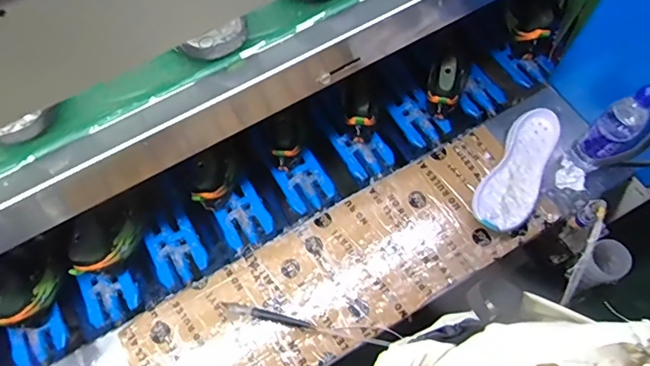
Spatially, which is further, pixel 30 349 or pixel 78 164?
pixel 30 349

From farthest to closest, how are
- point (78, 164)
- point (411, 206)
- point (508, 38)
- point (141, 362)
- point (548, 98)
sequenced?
point (508, 38), point (548, 98), point (411, 206), point (141, 362), point (78, 164)

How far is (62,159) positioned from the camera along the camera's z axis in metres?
0.53

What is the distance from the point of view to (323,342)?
2.637 ft

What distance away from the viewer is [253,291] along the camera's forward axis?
84.7cm

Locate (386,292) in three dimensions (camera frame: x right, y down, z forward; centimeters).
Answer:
(11.0, 19.7, 83.6)

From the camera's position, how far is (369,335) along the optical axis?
808 millimetres

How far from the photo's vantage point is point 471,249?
86.5 centimetres

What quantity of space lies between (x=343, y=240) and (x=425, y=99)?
15.55 inches

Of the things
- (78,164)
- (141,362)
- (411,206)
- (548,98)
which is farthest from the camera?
(548,98)

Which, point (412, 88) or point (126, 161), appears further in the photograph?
point (412, 88)

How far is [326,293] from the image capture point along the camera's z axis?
2.760ft

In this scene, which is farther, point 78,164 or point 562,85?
point 562,85

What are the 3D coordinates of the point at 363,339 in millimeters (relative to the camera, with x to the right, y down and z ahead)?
(67, 270, 804)

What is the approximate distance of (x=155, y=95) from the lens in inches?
21.67

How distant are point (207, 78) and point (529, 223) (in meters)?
0.65

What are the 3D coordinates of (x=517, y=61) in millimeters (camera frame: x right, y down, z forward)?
(454, -286, 1100)

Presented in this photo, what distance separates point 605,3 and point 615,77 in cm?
22.0

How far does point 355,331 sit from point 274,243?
21.7 centimetres

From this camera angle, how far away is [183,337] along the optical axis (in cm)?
82.2

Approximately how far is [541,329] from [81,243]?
29.10 inches

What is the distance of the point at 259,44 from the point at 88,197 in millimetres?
548

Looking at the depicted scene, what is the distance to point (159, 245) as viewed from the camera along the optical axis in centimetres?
92.9
